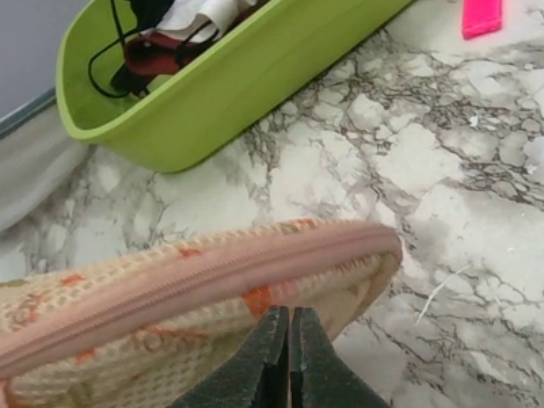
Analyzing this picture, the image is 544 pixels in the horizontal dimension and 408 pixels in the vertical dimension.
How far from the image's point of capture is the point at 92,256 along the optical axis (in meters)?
0.489

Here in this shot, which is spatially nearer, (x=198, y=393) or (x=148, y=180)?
(x=198, y=393)

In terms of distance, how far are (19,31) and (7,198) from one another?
226mm

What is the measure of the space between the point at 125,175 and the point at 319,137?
0.206 metres

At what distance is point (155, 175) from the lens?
509mm

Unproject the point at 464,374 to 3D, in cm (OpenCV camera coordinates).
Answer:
(8.7, 7.8, 25.7)

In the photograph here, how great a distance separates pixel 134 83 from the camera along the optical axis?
59.4cm

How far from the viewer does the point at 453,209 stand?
12.41 inches

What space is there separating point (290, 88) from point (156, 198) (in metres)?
0.141

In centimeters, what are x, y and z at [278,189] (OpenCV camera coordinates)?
(0.5, -1.0, 40.9)

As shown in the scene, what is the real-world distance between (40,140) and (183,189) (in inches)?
6.77

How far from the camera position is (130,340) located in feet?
0.471

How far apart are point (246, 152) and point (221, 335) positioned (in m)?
0.313

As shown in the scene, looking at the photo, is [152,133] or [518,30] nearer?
[518,30]

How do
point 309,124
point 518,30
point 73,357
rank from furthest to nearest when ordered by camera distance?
point 309,124
point 518,30
point 73,357

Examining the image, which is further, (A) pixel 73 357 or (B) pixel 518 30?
(B) pixel 518 30

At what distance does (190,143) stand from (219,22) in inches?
3.53

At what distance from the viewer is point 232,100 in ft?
1.437

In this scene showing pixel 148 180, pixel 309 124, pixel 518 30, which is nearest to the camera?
pixel 518 30

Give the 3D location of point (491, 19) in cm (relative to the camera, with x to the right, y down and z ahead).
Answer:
(14.3, -12.0, 38.1)

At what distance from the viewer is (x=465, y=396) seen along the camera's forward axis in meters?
0.250

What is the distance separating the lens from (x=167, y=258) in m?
0.151

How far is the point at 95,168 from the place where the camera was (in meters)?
0.581
